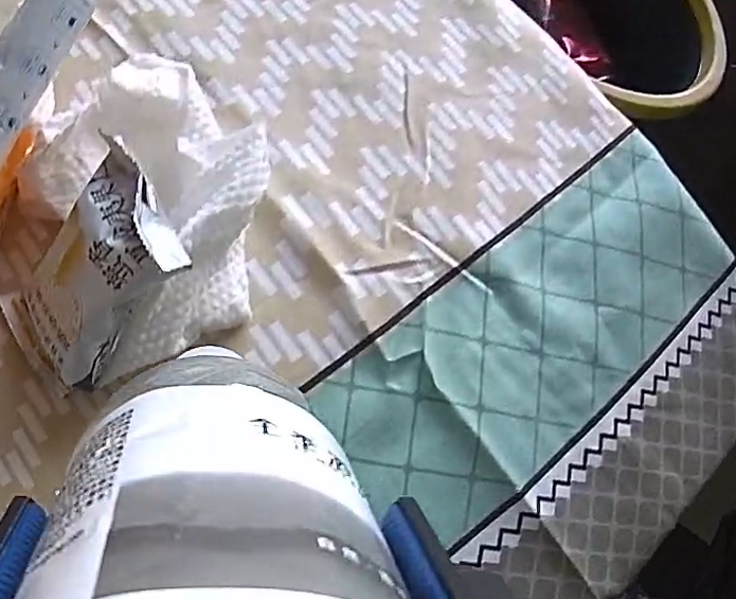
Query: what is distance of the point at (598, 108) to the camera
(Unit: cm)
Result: That's 30.4 cm.
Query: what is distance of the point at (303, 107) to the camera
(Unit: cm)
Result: That's 27.6 cm.
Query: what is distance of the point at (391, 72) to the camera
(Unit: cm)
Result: That's 28.9 cm.
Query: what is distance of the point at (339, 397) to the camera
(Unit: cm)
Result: That's 24.2 cm.
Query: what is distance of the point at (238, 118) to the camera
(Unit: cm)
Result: That's 26.8 cm.
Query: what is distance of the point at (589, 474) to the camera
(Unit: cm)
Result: That's 25.1 cm.
